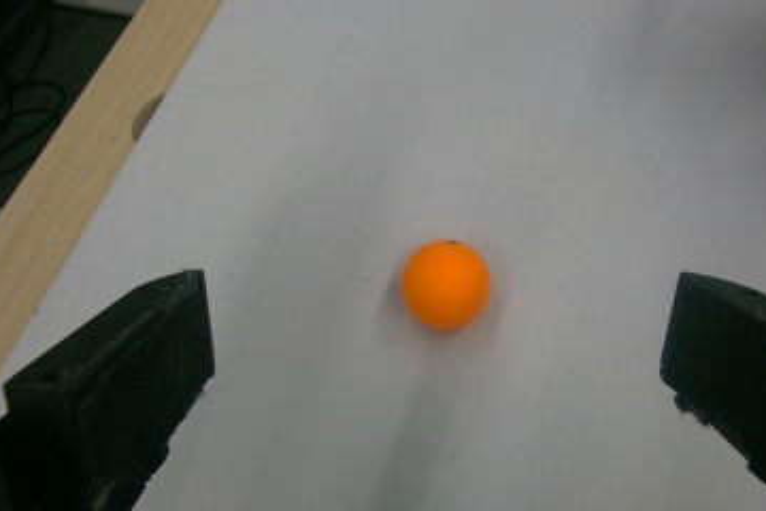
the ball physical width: 39 millimetres
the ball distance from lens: 198 millimetres
